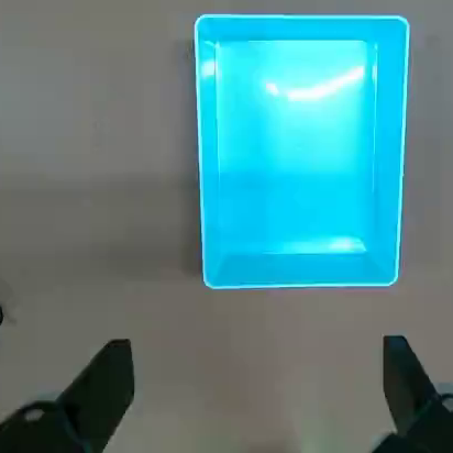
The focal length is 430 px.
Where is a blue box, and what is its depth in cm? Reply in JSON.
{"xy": [300, 151], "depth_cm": 59.4}
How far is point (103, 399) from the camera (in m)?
0.116
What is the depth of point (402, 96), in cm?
49.3
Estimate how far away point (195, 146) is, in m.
0.589
